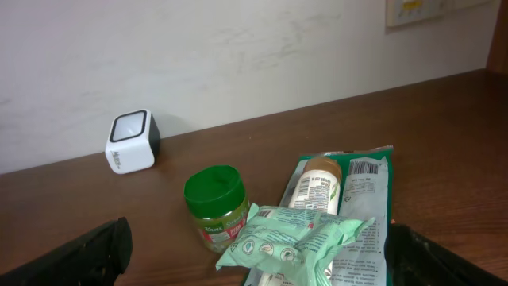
From the lens, the lid at <214, 189> is about 0.273 meters away.
The breadth of the lid at <214, 189> is about 0.061 meters.
